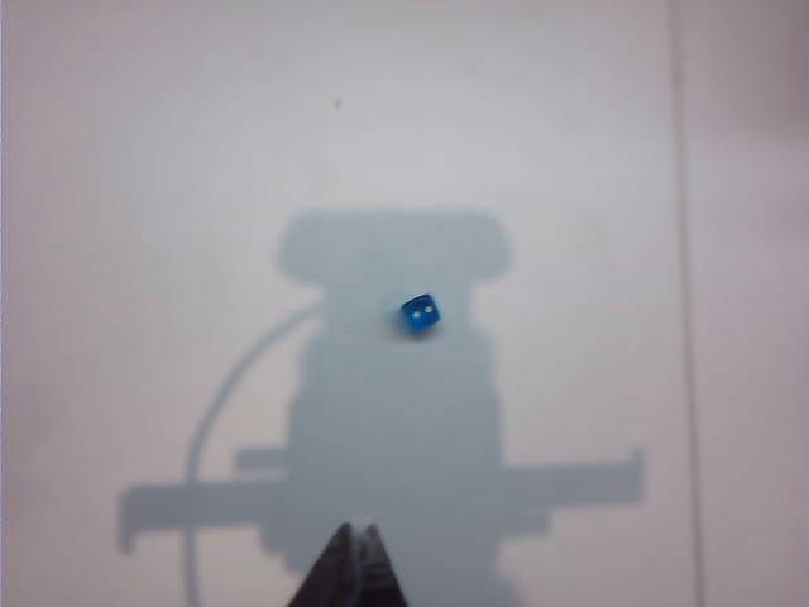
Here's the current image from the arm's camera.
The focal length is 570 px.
what's the side-to-side gap from the fingers to the tiny blue die near (421, 314)
Use a full sentence.
The side offset from the fingertips to the tiny blue die near (421, 314) works out to 0.01 meters right.
How far away does the tiny blue die near (421, 314) sit from the point where this was shot? Use a full sentence.
Along the camera's viewing axis, the tiny blue die near (421, 314) is 0.21 meters out.
